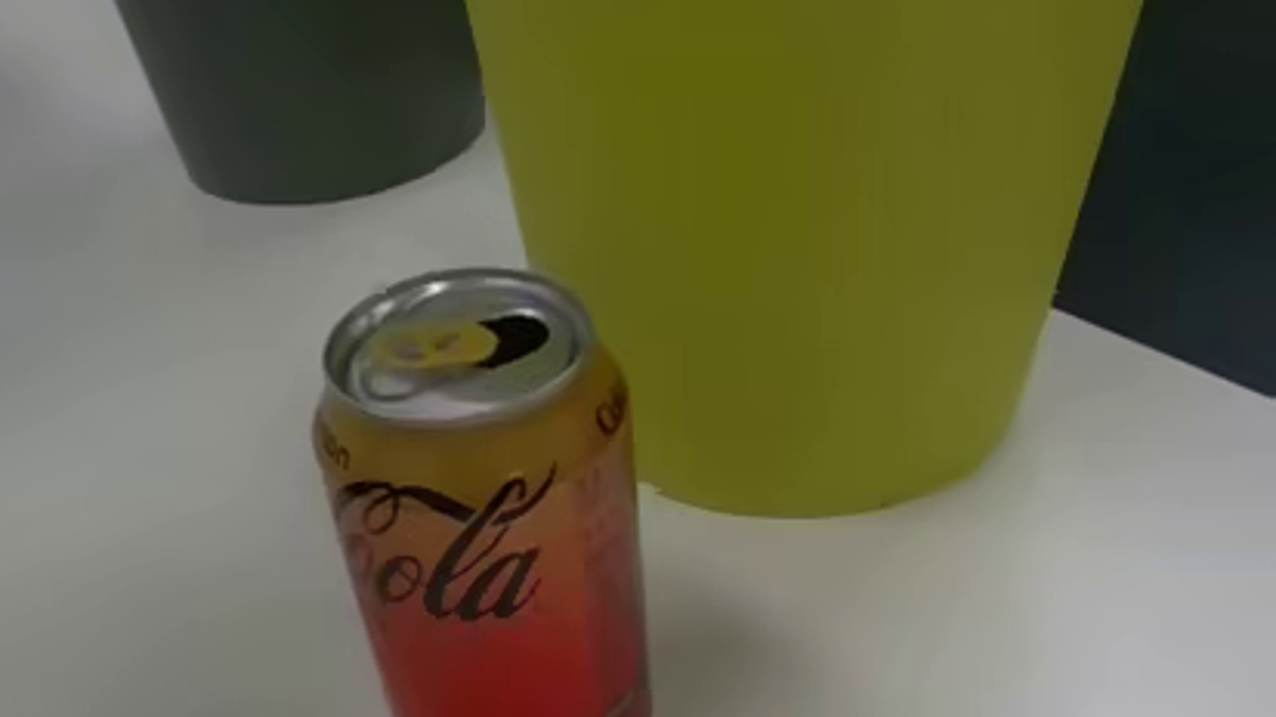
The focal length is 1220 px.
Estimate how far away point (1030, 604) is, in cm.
35.5
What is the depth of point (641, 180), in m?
0.315
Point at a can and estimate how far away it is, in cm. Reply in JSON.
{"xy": [489, 545], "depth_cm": 24.4}
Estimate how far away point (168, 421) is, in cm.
46.6
